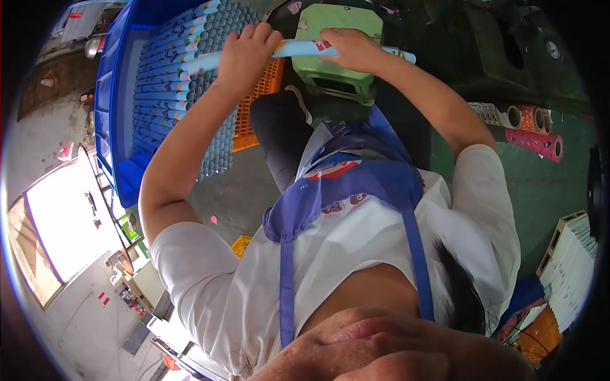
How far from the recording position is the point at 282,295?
0.179m

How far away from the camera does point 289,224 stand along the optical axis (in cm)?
24.2

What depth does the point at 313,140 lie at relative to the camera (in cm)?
54.9

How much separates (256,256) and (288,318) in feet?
0.266

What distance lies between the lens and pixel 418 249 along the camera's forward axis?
0.557 ft

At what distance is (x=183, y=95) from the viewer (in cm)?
41.4

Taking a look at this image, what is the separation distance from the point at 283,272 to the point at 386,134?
0.417 meters

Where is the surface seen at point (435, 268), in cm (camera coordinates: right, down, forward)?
(13.0, 7.5, 15.3)

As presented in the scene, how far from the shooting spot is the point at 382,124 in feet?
1.538

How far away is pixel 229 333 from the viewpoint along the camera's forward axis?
146 mm

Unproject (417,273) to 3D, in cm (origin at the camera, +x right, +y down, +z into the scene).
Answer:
(10.7, 7.7, 15.3)

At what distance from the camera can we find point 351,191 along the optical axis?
20.6cm

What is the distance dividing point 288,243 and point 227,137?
0.570 m

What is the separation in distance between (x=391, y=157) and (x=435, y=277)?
0.992 ft

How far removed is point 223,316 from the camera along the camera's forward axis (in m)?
0.156

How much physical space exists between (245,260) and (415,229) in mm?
194

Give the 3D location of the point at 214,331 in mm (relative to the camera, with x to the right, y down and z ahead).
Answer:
(-93, 142, 146)

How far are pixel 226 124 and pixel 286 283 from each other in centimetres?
60.9
